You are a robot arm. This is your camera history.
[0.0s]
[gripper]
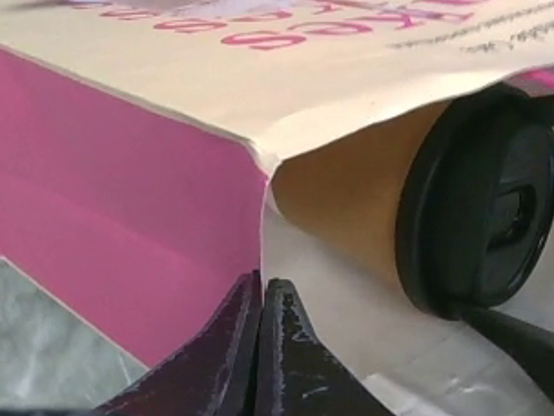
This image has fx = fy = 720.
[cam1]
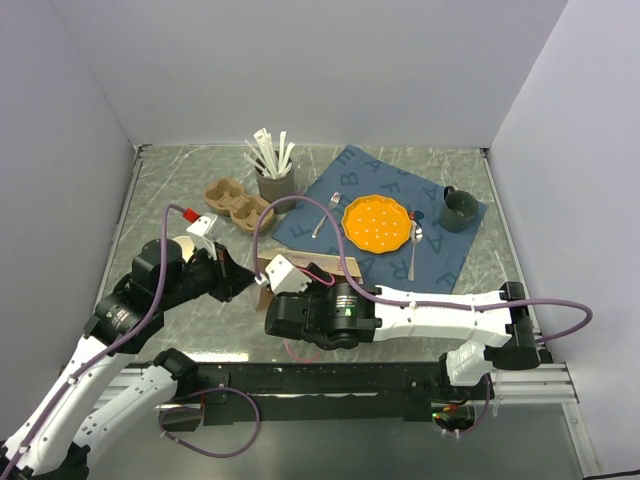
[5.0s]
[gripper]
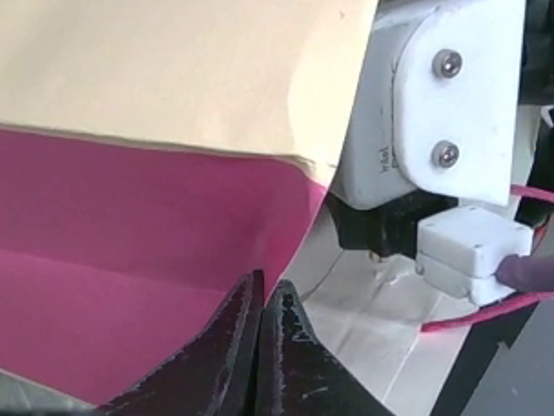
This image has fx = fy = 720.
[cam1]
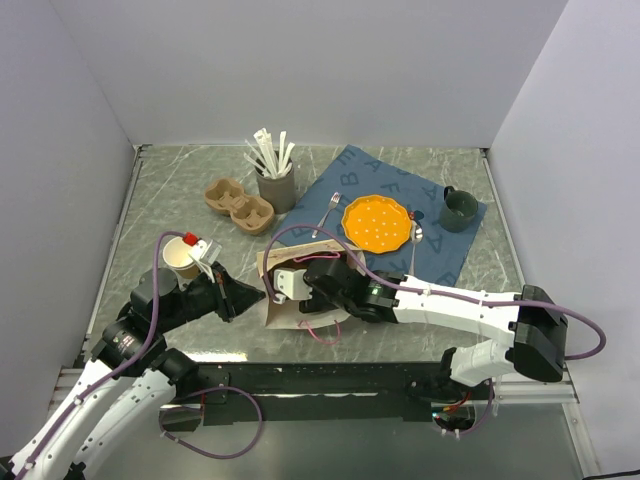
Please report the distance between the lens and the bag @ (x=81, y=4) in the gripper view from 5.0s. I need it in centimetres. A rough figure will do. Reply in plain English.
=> The bag @ (x=81, y=4) in the gripper view from 5.0s has a depth from the camera of 16 cm.
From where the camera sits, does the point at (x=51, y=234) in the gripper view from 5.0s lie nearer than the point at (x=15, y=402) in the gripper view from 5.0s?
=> yes
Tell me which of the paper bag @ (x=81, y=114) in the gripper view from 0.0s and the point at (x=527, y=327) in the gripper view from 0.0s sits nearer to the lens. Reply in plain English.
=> When the paper bag @ (x=81, y=114) in the gripper view from 0.0s and the point at (x=527, y=327) in the gripper view from 0.0s are compared by distance to the camera, the closer is the paper bag @ (x=81, y=114) in the gripper view from 0.0s.
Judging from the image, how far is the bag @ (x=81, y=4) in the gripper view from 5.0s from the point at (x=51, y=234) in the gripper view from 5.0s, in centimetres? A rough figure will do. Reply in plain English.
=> Going straight from the bag @ (x=81, y=4) in the gripper view from 5.0s to the point at (x=51, y=234) in the gripper view from 5.0s covers 5 cm.
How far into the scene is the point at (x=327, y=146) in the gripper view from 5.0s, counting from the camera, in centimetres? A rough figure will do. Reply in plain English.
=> Seen from the camera, the point at (x=327, y=146) in the gripper view from 5.0s lies at a depth of 12 cm.
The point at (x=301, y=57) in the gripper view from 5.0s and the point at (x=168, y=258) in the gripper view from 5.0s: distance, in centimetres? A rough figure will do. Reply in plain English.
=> Taking depth into account, the point at (x=301, y=57) in the gripper view from 5.0s and the point at (x=168, y=258) in the gripper view from 5.0s are 6 cm apart.
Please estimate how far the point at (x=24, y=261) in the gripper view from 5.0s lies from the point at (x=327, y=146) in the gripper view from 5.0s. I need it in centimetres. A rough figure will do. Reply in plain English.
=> Between the point at (x=24, y=261) in the gripper view from 5.0s and the point at (x=327, y=146) in the gripper view from 5.0s, the distance is 10 cm.
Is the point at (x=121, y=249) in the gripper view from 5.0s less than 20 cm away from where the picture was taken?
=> yes
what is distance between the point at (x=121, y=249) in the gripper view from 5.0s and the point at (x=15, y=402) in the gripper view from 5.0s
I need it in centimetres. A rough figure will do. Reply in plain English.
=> A straight line from the point at (x=121, y=249) in the gripper view from 5.0s to the point at (x=15, y=402) in the gripper view from 5.0s would be 21 cm long.
